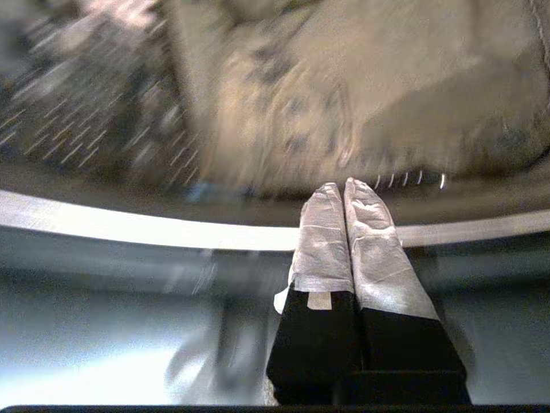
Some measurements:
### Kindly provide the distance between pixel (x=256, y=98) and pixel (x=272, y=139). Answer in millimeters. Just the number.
32

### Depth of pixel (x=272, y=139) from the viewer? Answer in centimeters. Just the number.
24

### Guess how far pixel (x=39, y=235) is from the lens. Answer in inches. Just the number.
6

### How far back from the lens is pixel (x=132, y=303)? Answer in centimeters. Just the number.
16

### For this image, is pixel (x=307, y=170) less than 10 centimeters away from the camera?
no

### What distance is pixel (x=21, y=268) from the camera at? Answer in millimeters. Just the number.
160

